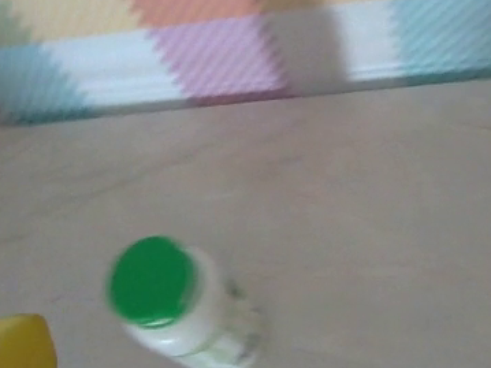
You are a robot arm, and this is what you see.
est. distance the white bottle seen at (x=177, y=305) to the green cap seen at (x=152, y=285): 1.5 centimeters
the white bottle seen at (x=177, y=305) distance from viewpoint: 23.5 centimeters
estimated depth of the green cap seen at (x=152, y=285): 23.9 centimeters
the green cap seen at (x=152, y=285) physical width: 4.0 centimeters
